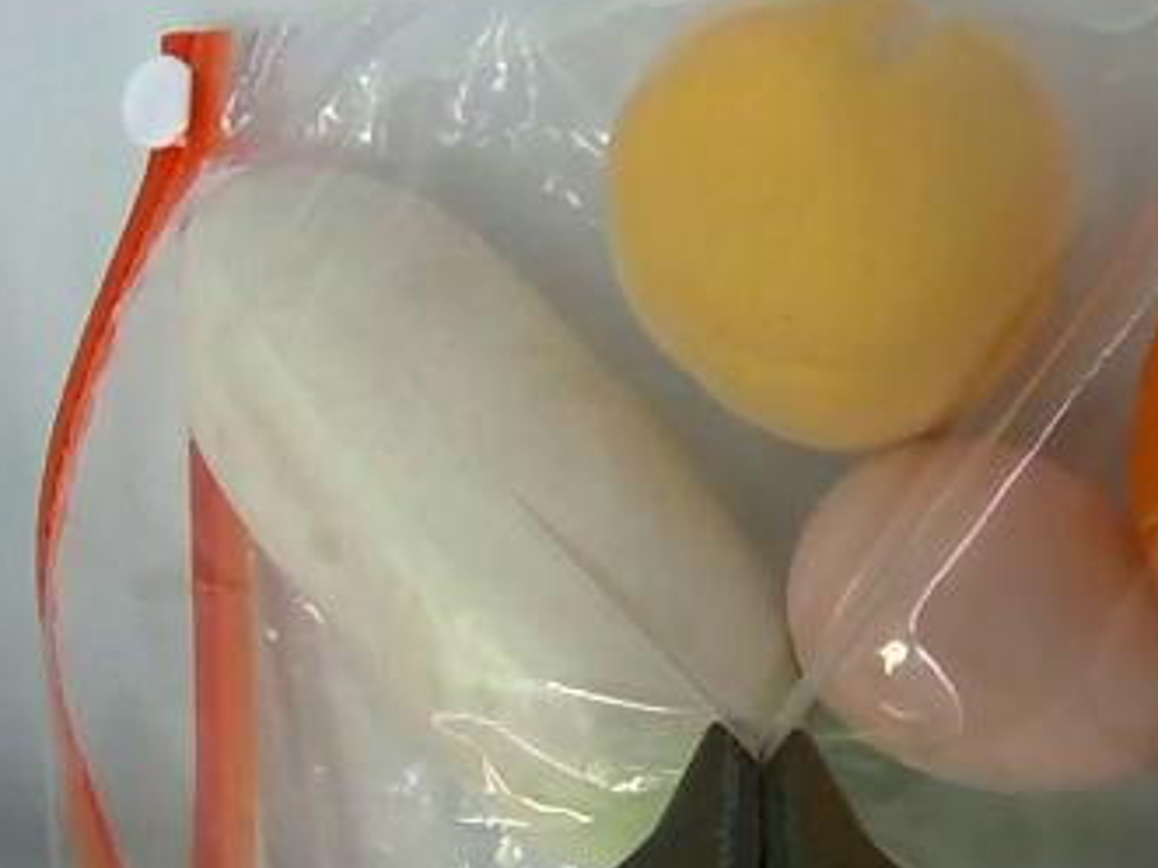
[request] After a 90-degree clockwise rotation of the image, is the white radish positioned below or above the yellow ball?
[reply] above
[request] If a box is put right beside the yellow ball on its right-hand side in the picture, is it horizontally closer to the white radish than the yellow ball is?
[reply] no
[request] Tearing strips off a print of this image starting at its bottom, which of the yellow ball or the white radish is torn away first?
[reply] the white radish
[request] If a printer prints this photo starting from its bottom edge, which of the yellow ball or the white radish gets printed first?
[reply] the white radish
